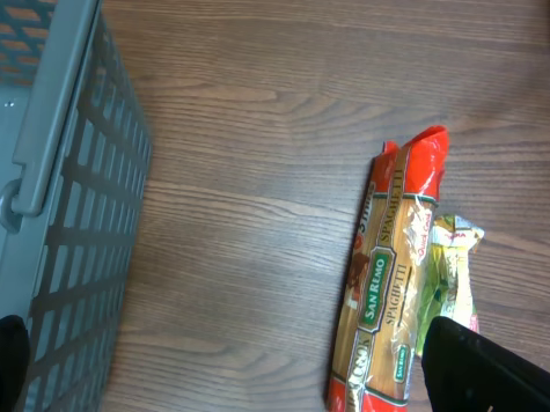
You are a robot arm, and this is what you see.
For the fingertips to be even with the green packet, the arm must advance 8.9 in.
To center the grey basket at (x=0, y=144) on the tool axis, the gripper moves 10.3 in to the left and 2.3 in down.
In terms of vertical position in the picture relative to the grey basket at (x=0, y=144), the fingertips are further down.
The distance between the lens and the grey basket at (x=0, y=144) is 17.4 in.
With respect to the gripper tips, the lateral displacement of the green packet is 8.6 in to the right.
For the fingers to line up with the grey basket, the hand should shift 10.3 in to the left.
